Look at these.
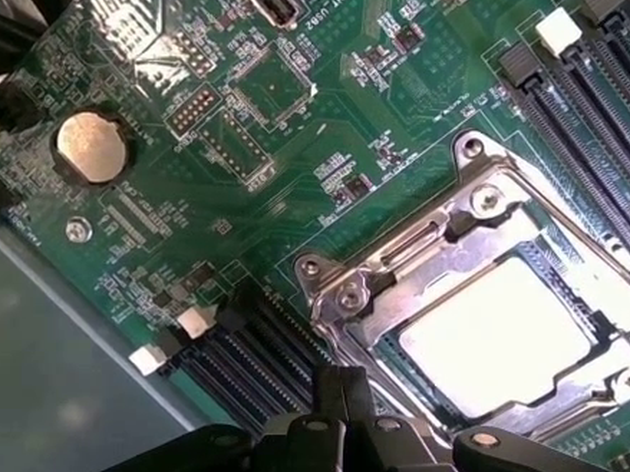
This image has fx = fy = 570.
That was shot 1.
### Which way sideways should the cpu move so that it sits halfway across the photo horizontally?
left

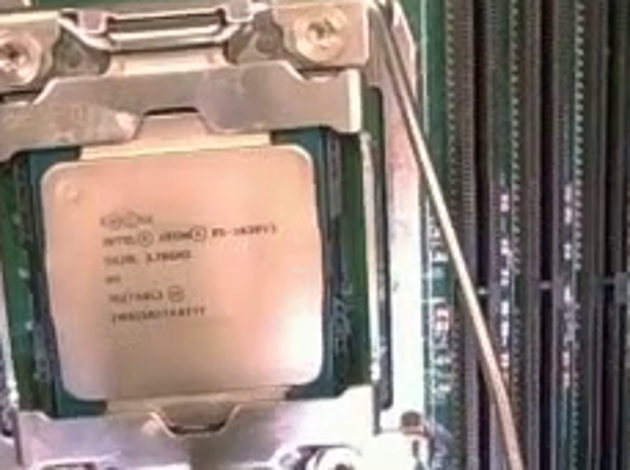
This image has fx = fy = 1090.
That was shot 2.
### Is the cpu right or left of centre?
left

